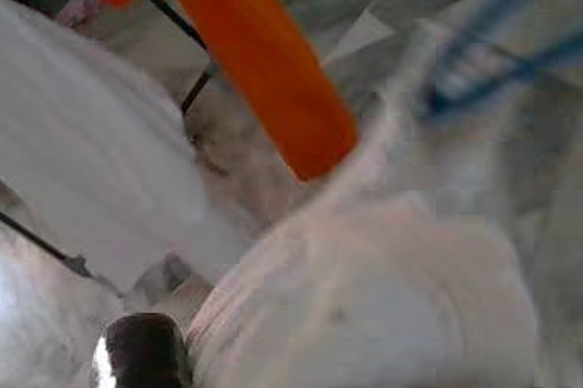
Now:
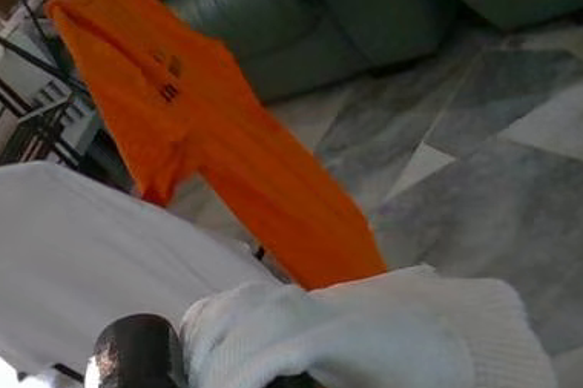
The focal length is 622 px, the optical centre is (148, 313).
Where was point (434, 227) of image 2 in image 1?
[362, 99]
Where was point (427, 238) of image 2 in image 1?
[353, 109]
